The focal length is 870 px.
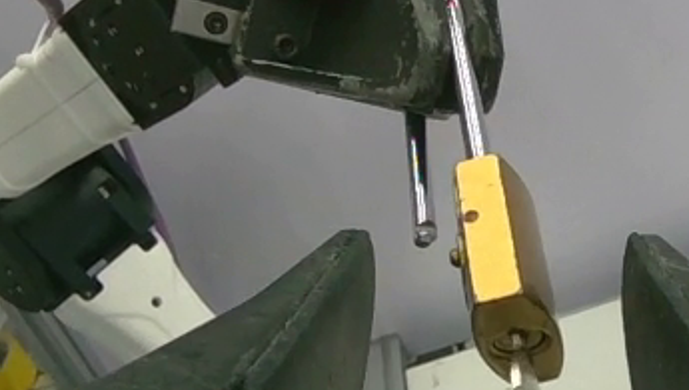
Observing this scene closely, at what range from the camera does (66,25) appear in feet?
1.252

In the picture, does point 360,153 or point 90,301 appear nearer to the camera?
point 90,301

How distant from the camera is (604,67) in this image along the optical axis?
2.506 ft

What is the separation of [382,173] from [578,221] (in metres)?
0.204

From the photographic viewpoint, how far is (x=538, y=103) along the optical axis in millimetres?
781

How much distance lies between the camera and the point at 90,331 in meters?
0.570

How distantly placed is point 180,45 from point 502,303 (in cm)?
26.0

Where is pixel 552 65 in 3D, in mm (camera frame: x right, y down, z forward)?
(188, -117, 762)

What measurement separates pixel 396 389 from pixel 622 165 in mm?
308

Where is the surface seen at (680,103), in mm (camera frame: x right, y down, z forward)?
(319, -87, 783)

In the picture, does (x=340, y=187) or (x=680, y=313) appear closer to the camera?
(x=680, y=313)

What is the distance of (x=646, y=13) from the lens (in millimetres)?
737

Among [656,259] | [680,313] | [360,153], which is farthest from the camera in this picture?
[360,153]

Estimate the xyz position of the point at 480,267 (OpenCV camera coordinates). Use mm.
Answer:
(19, 10, 120)

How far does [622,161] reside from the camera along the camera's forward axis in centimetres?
81.4

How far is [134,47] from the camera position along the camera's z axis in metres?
0.366

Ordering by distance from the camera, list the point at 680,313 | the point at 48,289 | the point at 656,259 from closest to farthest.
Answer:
the point at 680,313
the point at 656,259
the point at 48,289

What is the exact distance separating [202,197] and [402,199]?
0.181 metres

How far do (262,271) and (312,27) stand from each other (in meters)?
0.667

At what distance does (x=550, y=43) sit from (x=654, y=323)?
0.674 metres

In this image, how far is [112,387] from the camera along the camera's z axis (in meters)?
0.089

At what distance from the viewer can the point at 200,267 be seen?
2.830 feet

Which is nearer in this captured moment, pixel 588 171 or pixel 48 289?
pixel 48 289
